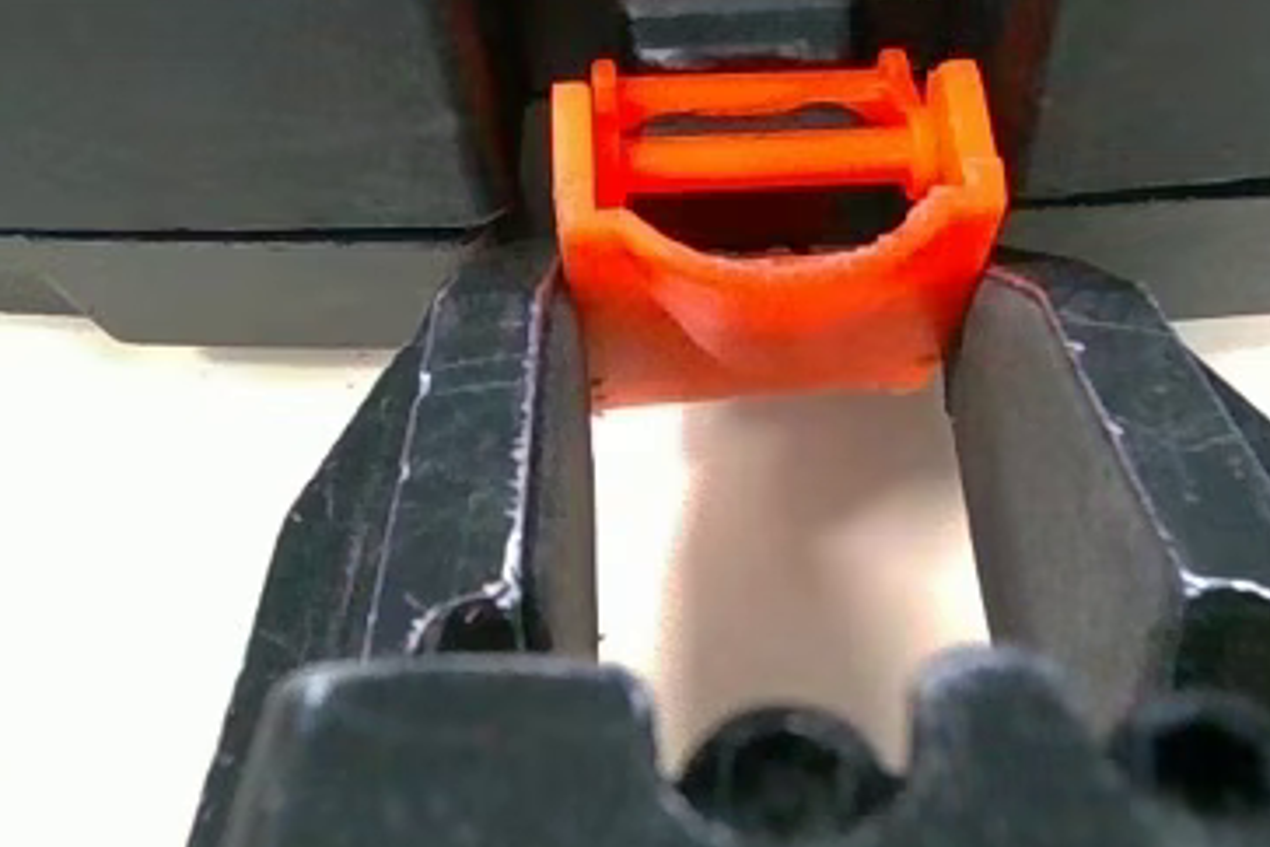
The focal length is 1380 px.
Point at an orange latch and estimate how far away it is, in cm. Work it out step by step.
Location: (687, 323)
Edges: (560, 237), (1003, 216)
Span in pixels = sqrt((1003 - 560)^2 + (237 - 216)^2) = 443 px
Real span ≈ 2.8 cm
Depth = focal length * real span / span in pixels = 1380 * 2.8 / 443 = 8.7 cm
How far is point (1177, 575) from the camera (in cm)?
6.3
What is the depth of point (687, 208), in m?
0.095
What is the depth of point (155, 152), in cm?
9.4
